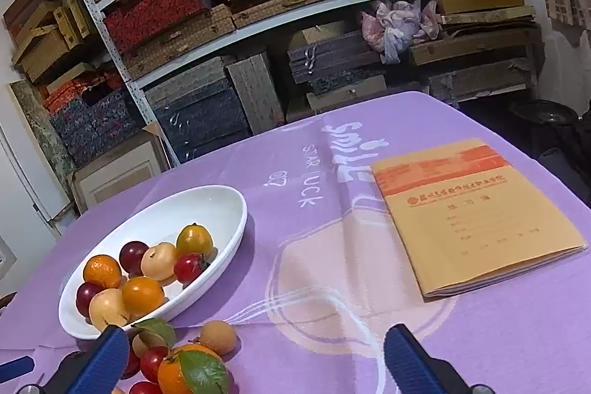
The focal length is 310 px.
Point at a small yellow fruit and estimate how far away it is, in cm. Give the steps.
Pixel: (219, 336)
Edge pixels: (202, 326), (235, 346)
Span in the image = sqrt((235 - 202)^2 + (346 - 326)^2) = 39 px
Physical span ≈ 2.7 cm
Distance from the camera = focal length * physical span / span in the image = 310 * 2.7 / 39 = 21.5 cm
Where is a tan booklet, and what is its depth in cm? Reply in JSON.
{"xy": [472, 224], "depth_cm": 20.6}
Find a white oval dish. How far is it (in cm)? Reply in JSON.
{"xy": [216, 208], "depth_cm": 38.6}
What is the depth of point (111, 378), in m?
0.09
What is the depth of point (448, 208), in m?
0.23
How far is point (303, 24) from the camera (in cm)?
110.7
